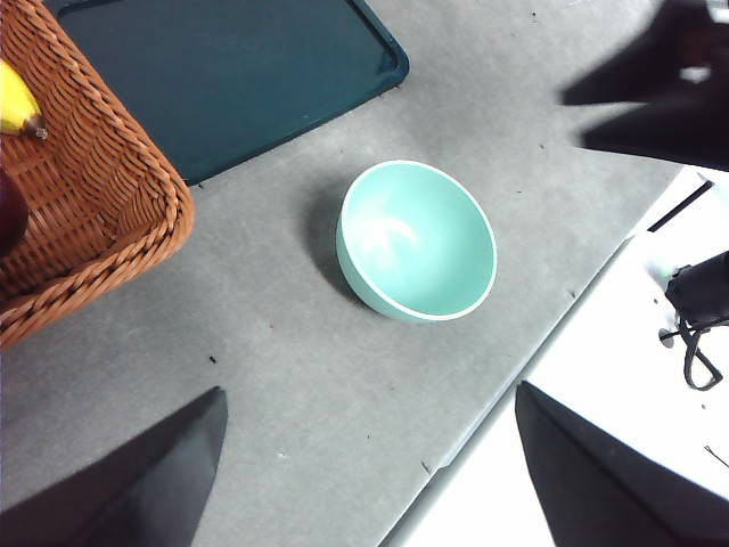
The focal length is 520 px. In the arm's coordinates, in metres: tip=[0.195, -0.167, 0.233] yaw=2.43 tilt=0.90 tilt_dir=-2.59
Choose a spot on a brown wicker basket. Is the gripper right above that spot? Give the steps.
Brown wicker basket: pixel (112, 210)
Where the gripper would land: (244, 487)
Offset right in the image ≈ -0.100 m
Offset up in the image ≈ 0.148 m
Image right, in the arm's axes = (cos(yaw), sin(yaw)) = (cos(2.43), sin(2.43)) = (-0.757, 0.653)
Image up, in the arm's axes = (-sin(yaw), cos(yaw)) = (-0.653, -0.757)
Move = offset right × image right + offset up × image up = -0.100 × (-0.757, 0.653) + 0.148 × (-0.653, -0.757) = (-0.021, -0.177) m
Target = tip + move = (0.195, -0.167) + (-0.021, -0.177) = (0.174, -0.344) m
Length of the move = √((-0.021)² + (-0.177)²) = 0.178 m
Lined up (within 0.02 m)? 0.178 ≥ 0.02, so no
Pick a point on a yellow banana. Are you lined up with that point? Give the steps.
Yellow banana: pixel (21, 119)
Where the gripper would land: (244, 487)
Offset right in the image ≈ -0.149 m
Offset up in the image ≈ 0.175 m
Image right, in the arm's axes = (cos(yaw), sin(yaw)) = (cos(2.43), sin(2.43)) = (-0.757, 0.653)
Image up, in the arm's axes = (-sin(yaw), cos(yaw)) = (-0.653, -0.757)
Move = offset right × image right + offset up × image up = -0.149 × (-0.757, 0.653) + 0.175 × (-0.653, -0.757) = (-0.001, -0.230) m
Target = tip + move = (0.195, -0.167) + (-0.001, -0.230) = (0.194, -0.397) m
Length of the move = √((-0.001)² + (-0.230)²) = 0.230 m
Lined up (within 0.02 m)? 0.230 ≥ 0.02, so no
